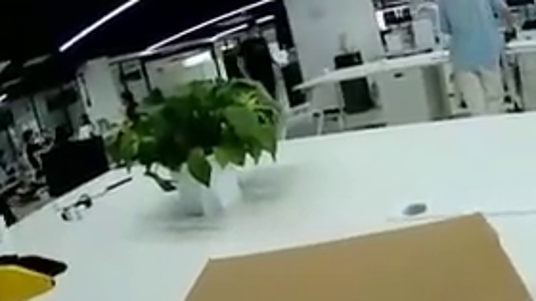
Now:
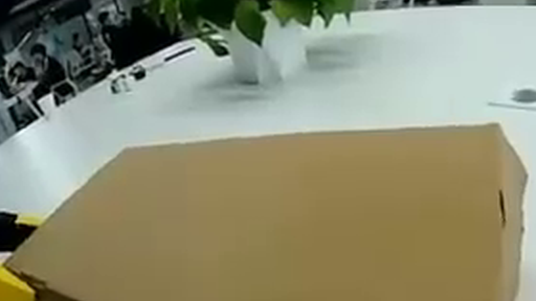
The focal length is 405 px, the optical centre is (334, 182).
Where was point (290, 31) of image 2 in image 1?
[228, 171]
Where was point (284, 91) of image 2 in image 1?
[228, 221]
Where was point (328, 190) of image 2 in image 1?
[295, 289]
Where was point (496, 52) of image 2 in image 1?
[394, 174]
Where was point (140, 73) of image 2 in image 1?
[87, 202]
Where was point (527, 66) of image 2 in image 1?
[418, 183]
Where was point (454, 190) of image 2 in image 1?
[361, 280]
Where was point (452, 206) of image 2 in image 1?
[361, 287]
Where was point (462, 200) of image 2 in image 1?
[365, 284]
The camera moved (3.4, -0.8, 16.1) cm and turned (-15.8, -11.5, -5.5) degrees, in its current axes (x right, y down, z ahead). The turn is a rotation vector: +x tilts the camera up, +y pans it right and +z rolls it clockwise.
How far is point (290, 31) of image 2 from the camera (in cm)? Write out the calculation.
In image 1: (228, 171)
Lens distortion: too large to triangulate
Estimated depth ~ 67.9 cm
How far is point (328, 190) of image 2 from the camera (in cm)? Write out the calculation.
In image 1: (295, 289)
Lens distortion: small
With the camera's turn undone = (295, 289) rotated by (15.8, 11.5, 5.5) degrees = (372, 175)
Disparity in x = 372 - 328 = 44 px
Pixels from centre = 372 - 334 = 38 px
Depth = (focal length * move right - pixels from centre * move ahead) / disparity = (405 * 3.4 - 38 * 16.1) / 44 = (1377 - 611.8) / 44 = 765.2 / 44 = 17.4 cm
